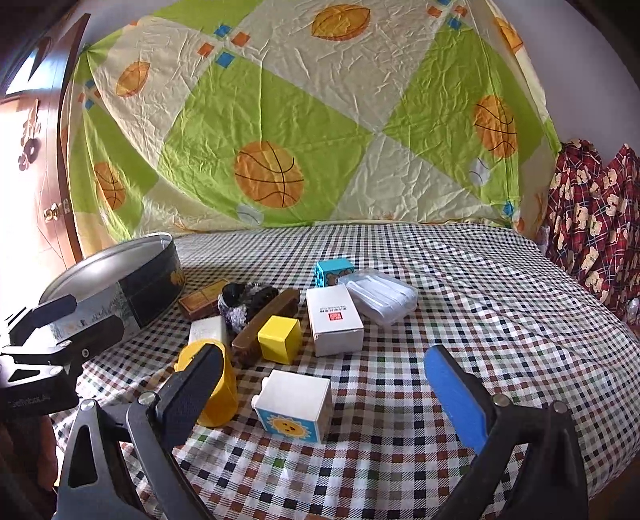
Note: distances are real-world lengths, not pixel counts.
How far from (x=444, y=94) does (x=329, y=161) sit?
31.4 cm

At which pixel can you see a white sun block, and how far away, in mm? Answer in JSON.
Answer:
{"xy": [293, 404], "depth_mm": 122}

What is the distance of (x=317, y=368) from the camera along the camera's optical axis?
0.18m

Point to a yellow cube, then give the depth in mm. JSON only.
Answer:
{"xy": [280, 338], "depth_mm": 179}

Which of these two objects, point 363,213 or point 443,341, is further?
point 363,213

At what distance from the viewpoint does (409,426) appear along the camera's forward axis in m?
0.13

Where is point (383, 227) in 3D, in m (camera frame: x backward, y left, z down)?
(-0.518, -0.132, -0.104)

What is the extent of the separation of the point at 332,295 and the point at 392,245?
0.23 meters

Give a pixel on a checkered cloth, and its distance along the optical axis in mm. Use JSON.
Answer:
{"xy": [500, 320], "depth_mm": 206}

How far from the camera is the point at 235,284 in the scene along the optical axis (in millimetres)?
242

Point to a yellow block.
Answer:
(216, 399)

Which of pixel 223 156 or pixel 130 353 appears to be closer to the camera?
pixel 130 353

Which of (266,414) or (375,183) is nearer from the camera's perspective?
(266,414)

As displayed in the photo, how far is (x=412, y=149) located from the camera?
452 mm

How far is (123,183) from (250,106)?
1.415 feet

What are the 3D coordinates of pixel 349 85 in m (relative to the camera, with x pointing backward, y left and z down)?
(-0.395, -0.055, -0.395)

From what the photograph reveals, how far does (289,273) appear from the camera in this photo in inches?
13.72

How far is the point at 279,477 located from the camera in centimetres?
10.3

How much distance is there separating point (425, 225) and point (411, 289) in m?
0.32

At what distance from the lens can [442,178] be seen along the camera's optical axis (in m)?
0.47

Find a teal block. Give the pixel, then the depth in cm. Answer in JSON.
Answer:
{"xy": [334, 270], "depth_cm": 27.7}

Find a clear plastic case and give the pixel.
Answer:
(381, 294)

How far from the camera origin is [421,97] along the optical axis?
15.48 inches
